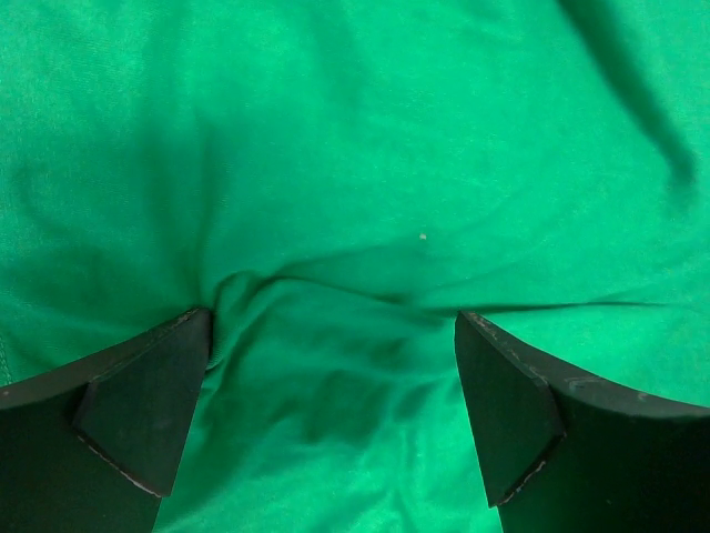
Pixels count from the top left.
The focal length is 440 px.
<question>What's the depth of pixel 87,350 in this frame? (in m) Leave out the unit.</question>
<answer>0.138</answer>
<question>What's the depth of pixel 107,331 in this frame? (in m) Leave out the unit.</question>
<answer>0.139</answer>
<question>What's the depth of pixel 141,440 in this frame? (in m) Leave out the unit.</question>
<answer>0.101</answer>
<question>What's the depth of pixel 188,474 in this frame? (in m) Leave out the unit.</question>
<answer>0.165</answer>
<question>What's the depth of pixel 509,22 in this frame? (in m) Leave out the unit.</question>
<answer>0.155</answer>
<question>What's the depth of pixel 443,223 in this frame? (in m) Leave out the unit.</question>
<answer>0.170</answer>
